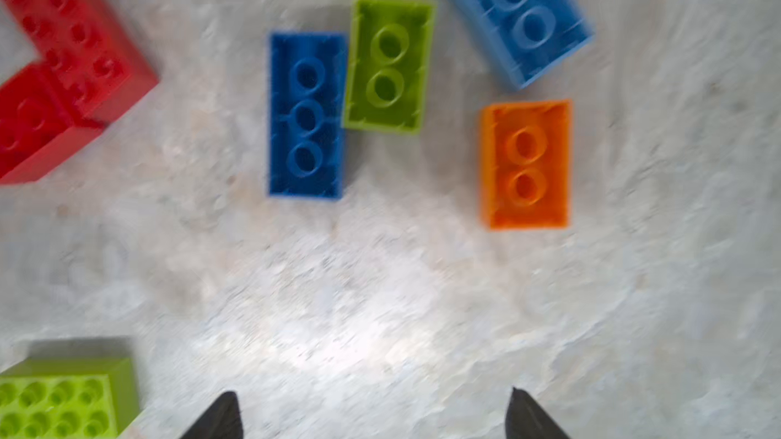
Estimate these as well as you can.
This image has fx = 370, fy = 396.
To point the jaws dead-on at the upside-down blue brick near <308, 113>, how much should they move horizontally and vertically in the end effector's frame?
left: 28 mm, then up: 45 mm

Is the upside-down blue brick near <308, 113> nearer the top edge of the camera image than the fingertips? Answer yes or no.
yes

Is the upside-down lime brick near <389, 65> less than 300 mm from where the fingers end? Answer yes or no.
yes

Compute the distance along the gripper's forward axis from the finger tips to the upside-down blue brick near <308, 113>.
95 mm

